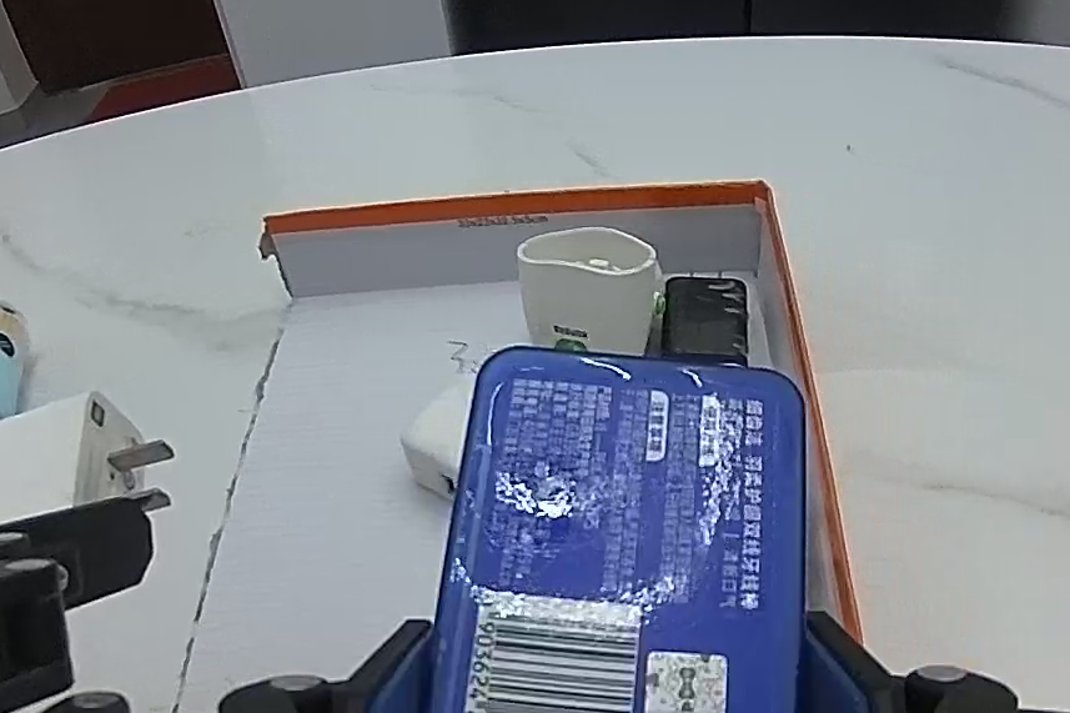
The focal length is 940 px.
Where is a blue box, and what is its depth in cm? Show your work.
Position in the image: (621, 596)
Endpoints: (438, 607), (800, 634)
Size in the image = √((800 - 438)² + (634 - 607)²) = 363 px
Actual size ≈ 5.0 cm
Depth = focal length × actual size / size in the image = 940 × 5.0 / 363 = 12.9 cm
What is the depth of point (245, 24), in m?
1.26
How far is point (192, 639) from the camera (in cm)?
31.7
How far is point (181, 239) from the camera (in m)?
0.48
